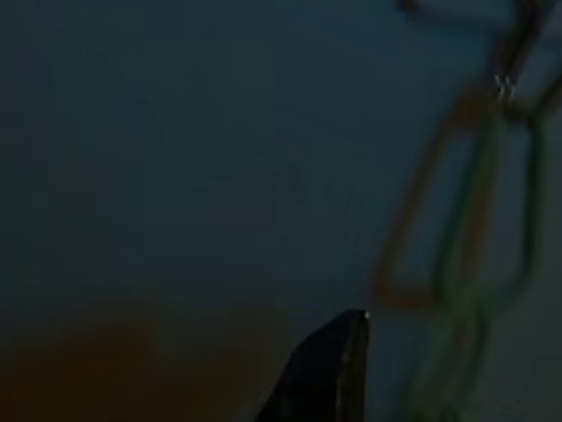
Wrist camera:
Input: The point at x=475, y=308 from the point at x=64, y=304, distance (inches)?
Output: Looks like 3.1 in.
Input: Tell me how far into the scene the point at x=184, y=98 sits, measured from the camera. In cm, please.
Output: 13.1 cm, roughly.
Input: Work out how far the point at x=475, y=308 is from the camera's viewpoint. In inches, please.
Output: The point at x=475, y=308 sits about 6.5 in away.
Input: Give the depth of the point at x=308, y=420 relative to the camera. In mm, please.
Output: About 83 mm.
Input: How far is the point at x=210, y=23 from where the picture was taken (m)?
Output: Depth: 0.127 m.
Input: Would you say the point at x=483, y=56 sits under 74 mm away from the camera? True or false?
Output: False
